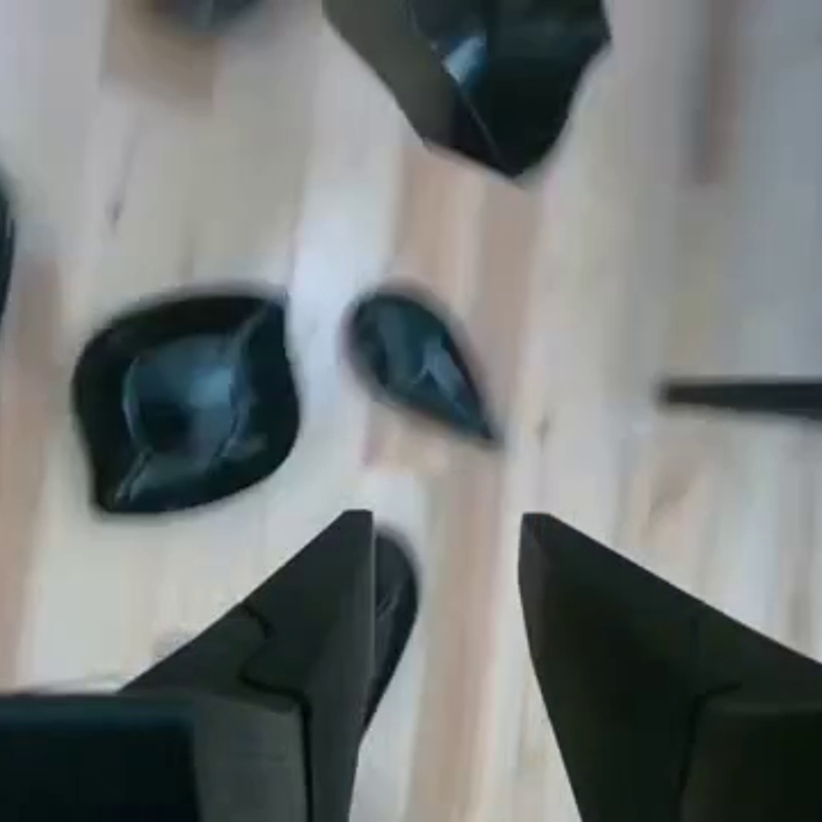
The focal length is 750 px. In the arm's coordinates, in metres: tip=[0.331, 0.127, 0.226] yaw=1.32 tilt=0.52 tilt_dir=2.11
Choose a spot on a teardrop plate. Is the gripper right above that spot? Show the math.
Teardrop plate: pixel (423, 364)
Where the gripper would land: (219, 461)
Offset right in the image ≈ 0.097 m
Offset up in the image ≈ 0.041 m
Image right, in the arm's axes = (cos(yaw), sin(yaw)) = (cos(1.32), sin(1.32)) = (0.248, 0.969)
Image up, in the arm's axes = (-sin(yaw), cos(yaw)) = (-0.969, 0.248)
Move = offset right · image right + offset up · image up = 0.097 · (0.248, 0.969) + 0.041 · (-0.969, 0.248) = (-0.016, 0.104) m
Goal = tip + move = (0.331, 0.127) + (-0.016, 0.104) = (0.315, 0.231) m
Distance to move = √((-0.016)² + 0.104²) = 0.105 m
Lined up (within 0.02 m)? 0.105 ≥ 0.02, so no
